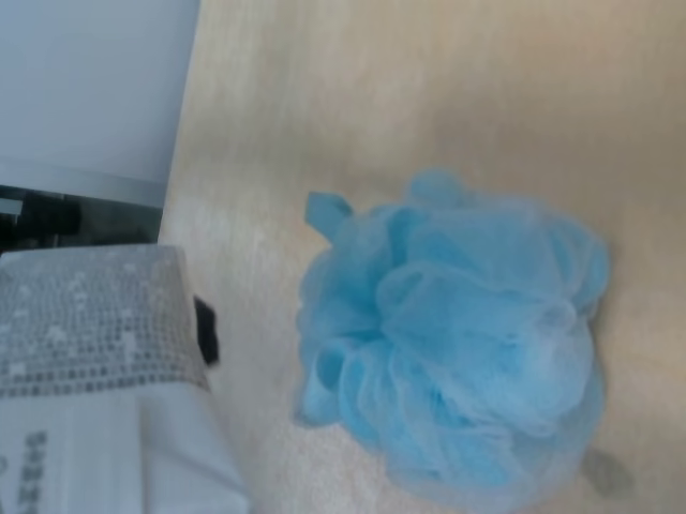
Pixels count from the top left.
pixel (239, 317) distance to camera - 51.0 centimeters
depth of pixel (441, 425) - 21.1 centimeters
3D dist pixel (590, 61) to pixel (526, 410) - 14.8 centimeters
